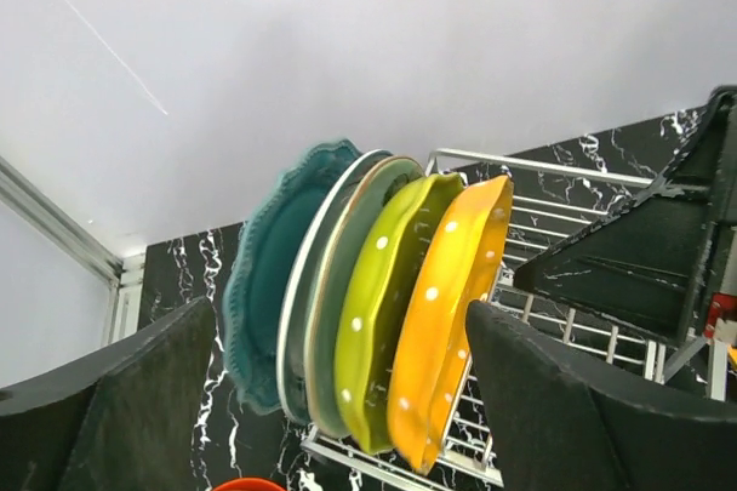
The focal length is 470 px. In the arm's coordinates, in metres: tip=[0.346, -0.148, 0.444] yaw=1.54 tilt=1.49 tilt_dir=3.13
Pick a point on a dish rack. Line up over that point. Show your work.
Dish rack: at (463, 484)
Where the gripper would land: (390, 421)
Offset right in the picture ≈ 0.043 m
Offset up in the picture ≈ 0.015 m (measured in the arm's xy plane; from this camera angle, the point appears below the landing spot)
Picture right, in the arm's axes = (cos(yaw), sin(yaw)) = (cos(1.54), sin(1.54)) = (0.031, 1.000)
Picture up, in the arm's axes = (-sin(yaw), cos(yaw)) = (-1.000, 0.031)
Move = offset right * picture right + offset up * picture up = 0.043 * (0.031, 1.000) + 0.015 * (-1.000, 0.031) = (-0.014, 0.043) m
Target = tip + move = (0.346, -0.148) + (-0.014, 0.043) = (0.332, -0.105) m
Length of the move = sqrt((-0.014)^2 + 0.043^2) = 0.045 m
Lined up already (within 0.02 m)? 0.045 >= 0.02, so no
